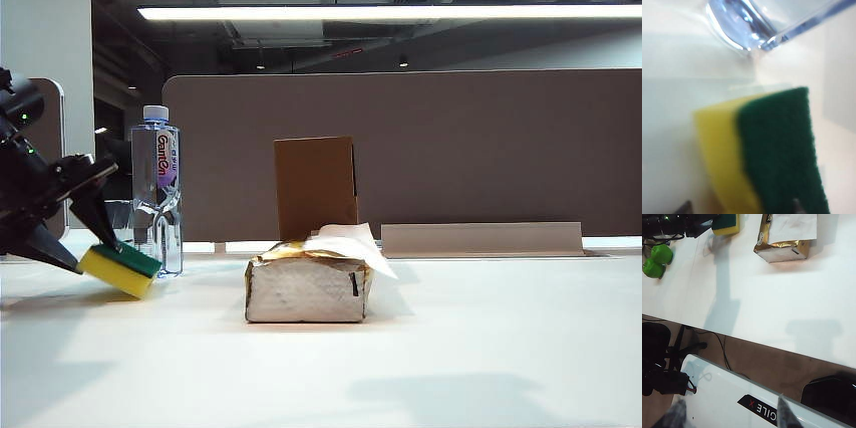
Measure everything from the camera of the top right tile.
Prompt: How far forward, along the gripper's axis, is the sponge at x=764, y=164 from the tips of the jaws (cm)?
Response: About 3.4 cm

Prompt: Work out how far left or right the sponge at x=764, y=164 is from the claw. In cm, please.
Response: Right: 1.0 cm

